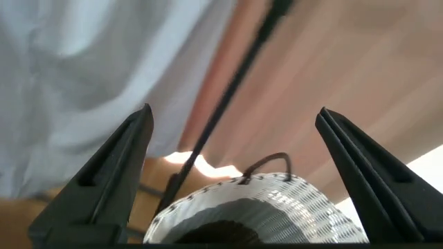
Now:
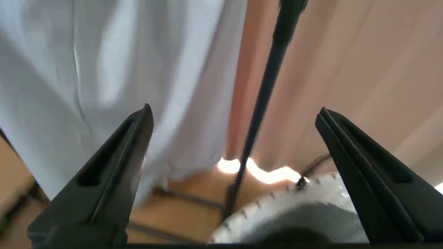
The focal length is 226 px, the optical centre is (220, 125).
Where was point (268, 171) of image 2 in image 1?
[214, 167]
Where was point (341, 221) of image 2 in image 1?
[273, 219]
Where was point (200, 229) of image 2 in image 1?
[136, 216]
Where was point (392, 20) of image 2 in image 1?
[344, 50]
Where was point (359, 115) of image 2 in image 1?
[303, 127]
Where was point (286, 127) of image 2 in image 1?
[239, 128]
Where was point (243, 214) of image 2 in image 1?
[191, 198]
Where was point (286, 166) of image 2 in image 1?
[231, 164]
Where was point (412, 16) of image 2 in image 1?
[358, 51]
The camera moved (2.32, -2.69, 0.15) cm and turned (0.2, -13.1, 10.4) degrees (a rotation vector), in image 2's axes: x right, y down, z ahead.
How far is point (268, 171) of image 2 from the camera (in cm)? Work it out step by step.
Match in image 1: (214, 167)
Lens distortion: small
Corrected for the turn = (214, 167) rotated by (-0.2, 13.1, -10.4) degrees = (274, 164)
Disparity in y = 164 - 171 = -7 px, too small to triangulate
Estimated depth: about 99.1 cm
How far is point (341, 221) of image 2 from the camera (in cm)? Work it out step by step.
Match in image 1: (273, 219)
Lens distortion: small
Corrected for the turn = (273, 219) rotated by (-0.2, 13.1, -10.4) degrees = (350, 212)
Disparity in x = 350 - 341 = 9 px, too small to triangulate
Estimated depth: about 61.3 cm
